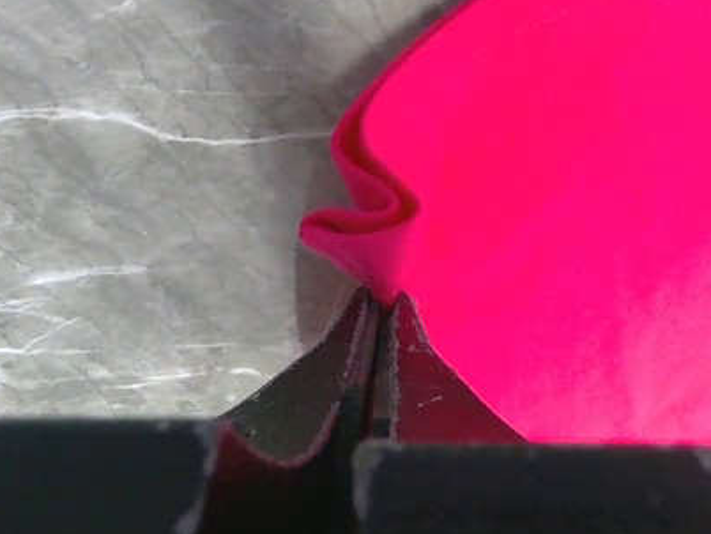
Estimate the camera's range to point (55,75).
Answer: 14.3 cm.
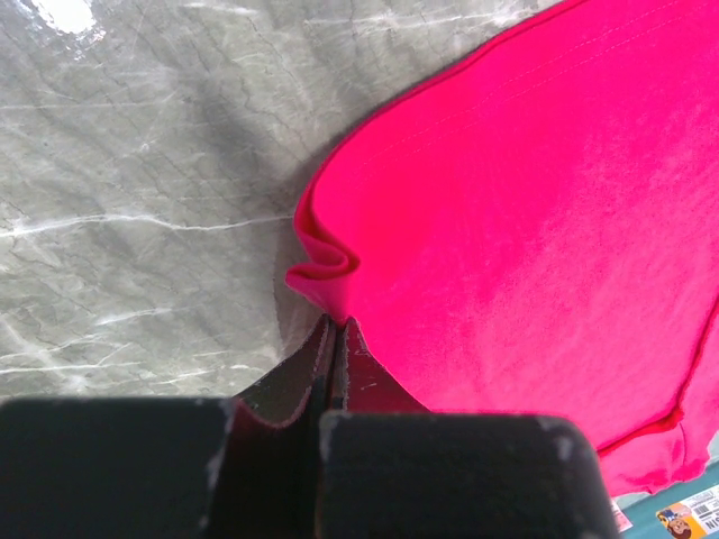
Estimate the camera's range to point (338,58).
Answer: 13.6 cm.
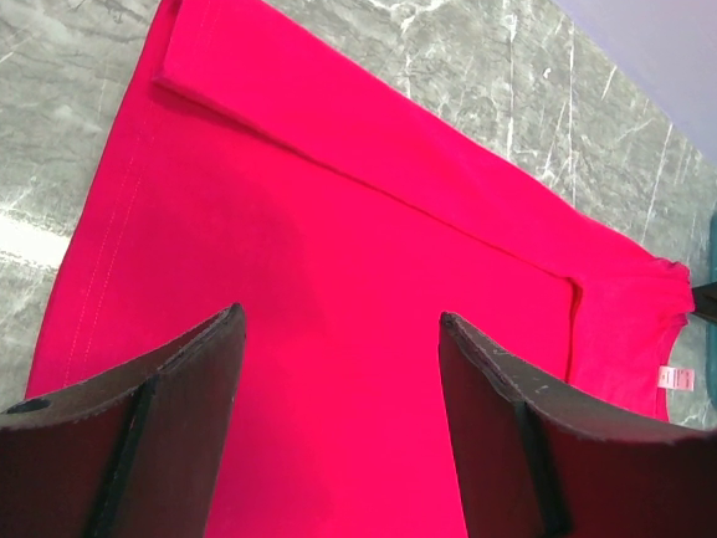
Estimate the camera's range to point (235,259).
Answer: 29.8 cm.
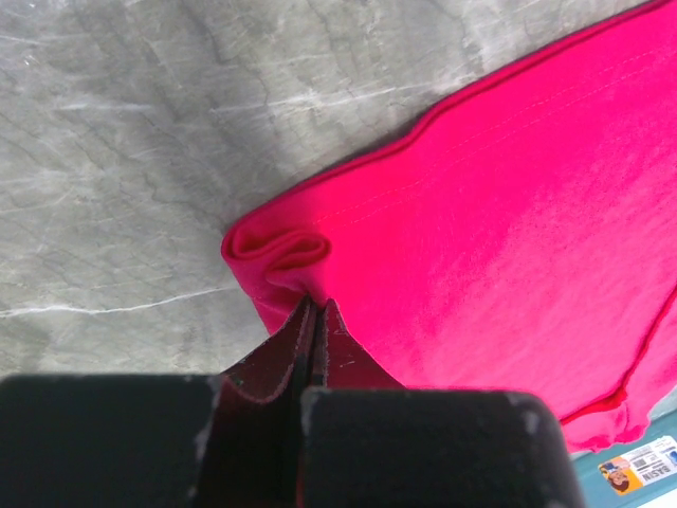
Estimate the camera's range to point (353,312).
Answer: 17.8 cm.
